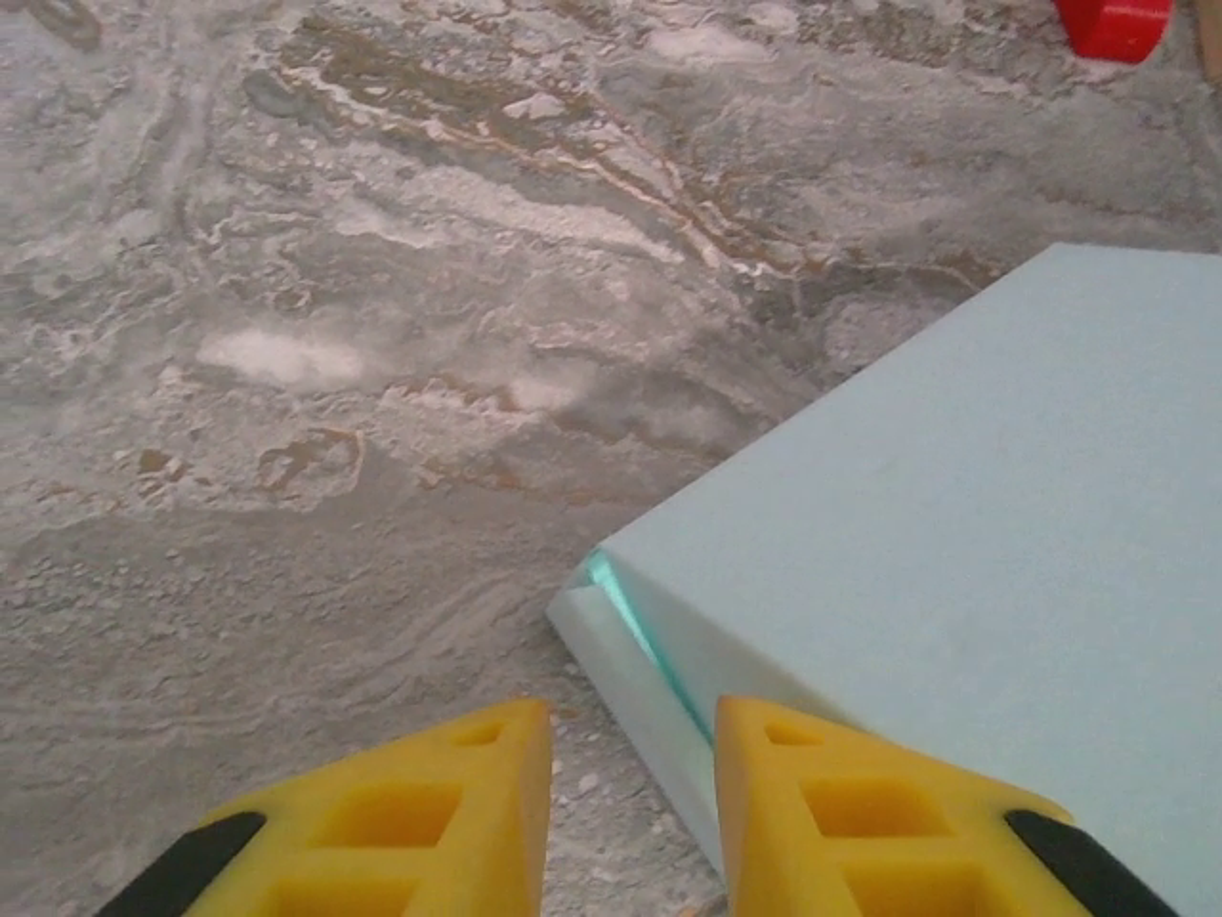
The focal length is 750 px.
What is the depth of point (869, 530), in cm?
11.4
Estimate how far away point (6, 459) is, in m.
0.14
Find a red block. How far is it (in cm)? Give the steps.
Pixel: (1110, 29)
Opposite edges: (1068, 31), (1163, 31)
Size in pixels = 1163 - 1068 = 95 px
Actual size ≈ 3.3 cm
Depth = focal length * actual size / size in pixels = 750 * 3.3 / 95 = 26.1 cm
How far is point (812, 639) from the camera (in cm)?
10.2
